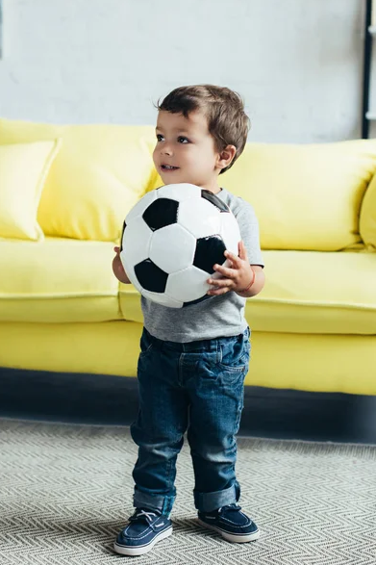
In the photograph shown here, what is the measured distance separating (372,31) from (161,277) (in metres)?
2.15

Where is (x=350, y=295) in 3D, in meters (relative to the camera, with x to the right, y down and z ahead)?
(0.39, 0.03, 1.80)

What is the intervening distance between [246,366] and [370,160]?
49.2 inches

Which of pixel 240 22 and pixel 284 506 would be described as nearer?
pixel 284 506

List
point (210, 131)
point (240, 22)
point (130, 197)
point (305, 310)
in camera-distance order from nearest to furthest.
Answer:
point (210, 131) < point (305, 310) < point (130, 197) < point (240, 22)

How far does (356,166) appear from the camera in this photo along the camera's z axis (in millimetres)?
2333

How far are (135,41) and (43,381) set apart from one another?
5.17 ft

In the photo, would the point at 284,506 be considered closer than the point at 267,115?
Yes

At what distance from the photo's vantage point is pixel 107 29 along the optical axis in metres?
3.23

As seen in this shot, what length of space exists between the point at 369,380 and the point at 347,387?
6 cm

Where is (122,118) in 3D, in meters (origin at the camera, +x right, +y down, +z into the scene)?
(-0.28, -0.71, 3.29)

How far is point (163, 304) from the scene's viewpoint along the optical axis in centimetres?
125

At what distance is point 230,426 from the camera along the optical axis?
1328mm

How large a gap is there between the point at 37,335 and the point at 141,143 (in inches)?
33.3

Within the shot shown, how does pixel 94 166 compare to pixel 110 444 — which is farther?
pixel 94 166

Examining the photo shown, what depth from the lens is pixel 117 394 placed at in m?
2.31

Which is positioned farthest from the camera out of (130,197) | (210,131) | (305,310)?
(130,197)

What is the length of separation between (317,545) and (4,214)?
1416 mm

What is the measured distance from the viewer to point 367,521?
1.44 meters

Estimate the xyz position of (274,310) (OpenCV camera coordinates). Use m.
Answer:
(0.21, 0.07, 1.82)

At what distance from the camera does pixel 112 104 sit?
3282mm

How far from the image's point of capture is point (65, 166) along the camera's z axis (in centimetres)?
245

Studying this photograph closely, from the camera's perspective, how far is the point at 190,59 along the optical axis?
10.5ft
